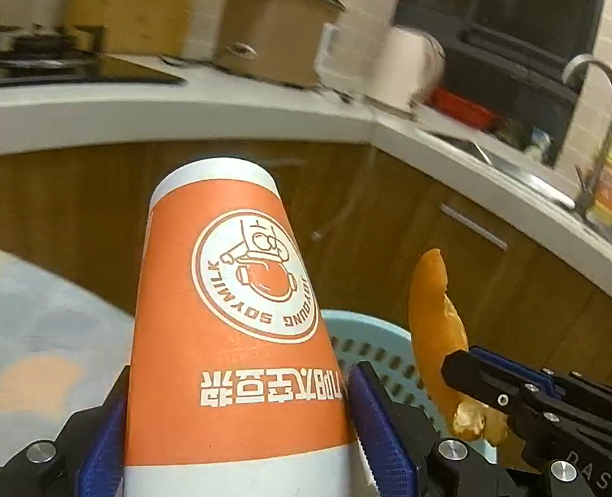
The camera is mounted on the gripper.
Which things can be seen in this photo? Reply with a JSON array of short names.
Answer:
["orange and white paper cup", "robot grippers", "piece of fried dough or bread", "light blue basket with holes", "table", "wooden cabinets", "countertop", "stove", "kettle", "sink", "faucet"]
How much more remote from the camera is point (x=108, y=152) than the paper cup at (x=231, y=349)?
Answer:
roughly 30.9 centimetres
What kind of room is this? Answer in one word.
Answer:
Kitchen
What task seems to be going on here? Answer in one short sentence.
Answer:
A gripper is holding and moving an upside-down paper cup.
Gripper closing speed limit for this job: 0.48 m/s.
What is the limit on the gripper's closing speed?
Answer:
0.48 m/s
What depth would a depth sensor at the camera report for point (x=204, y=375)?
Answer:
roughly 8.9 centimetres
